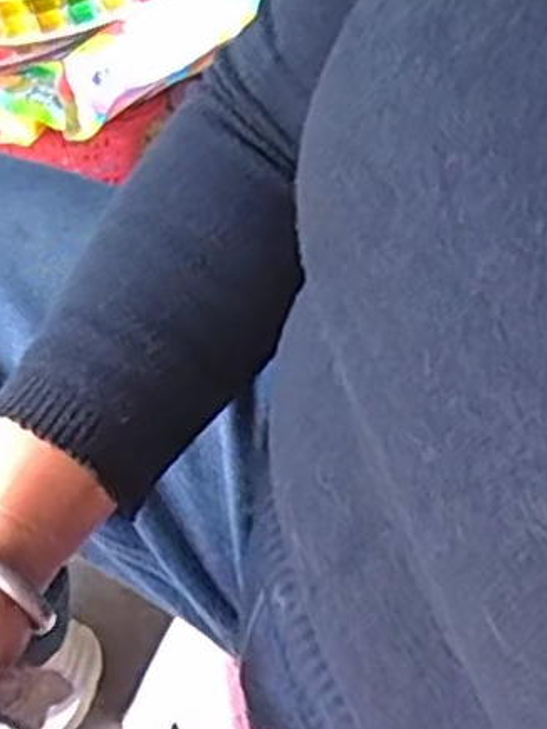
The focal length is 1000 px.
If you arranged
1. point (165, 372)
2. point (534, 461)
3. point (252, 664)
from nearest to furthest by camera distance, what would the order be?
point (534, 461)
point (165, 372)
point (252, 664)

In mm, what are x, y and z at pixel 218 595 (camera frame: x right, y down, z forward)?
(-26, 104, 470)

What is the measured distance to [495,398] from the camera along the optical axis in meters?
0.193

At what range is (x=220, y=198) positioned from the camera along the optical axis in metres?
0.356

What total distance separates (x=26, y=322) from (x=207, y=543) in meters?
0.130

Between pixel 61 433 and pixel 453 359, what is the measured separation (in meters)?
0.167

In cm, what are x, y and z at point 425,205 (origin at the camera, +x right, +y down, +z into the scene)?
(3.1, -3.3, 20.9)

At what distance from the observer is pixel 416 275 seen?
21.0 cm

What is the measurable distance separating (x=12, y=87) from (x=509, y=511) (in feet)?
2.707

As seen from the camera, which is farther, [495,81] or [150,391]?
[150,391]

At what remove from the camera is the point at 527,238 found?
19.1 cm

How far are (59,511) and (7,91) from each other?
669 mm

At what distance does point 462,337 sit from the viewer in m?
0.200

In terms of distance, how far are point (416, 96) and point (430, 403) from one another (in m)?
0.065

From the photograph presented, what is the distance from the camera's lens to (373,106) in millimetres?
224

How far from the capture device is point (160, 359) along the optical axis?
34.7 cm

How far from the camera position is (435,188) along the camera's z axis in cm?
20.8

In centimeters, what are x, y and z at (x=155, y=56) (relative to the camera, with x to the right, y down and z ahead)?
(-10.7, -28.0, 88.4)

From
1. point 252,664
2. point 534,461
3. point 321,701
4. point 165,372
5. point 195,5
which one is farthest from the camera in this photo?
point 195,5

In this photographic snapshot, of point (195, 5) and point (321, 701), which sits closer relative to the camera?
point (321, 701)

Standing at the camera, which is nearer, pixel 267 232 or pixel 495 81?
pixel 495 81

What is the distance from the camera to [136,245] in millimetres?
359

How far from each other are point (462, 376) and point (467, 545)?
0.104 feet
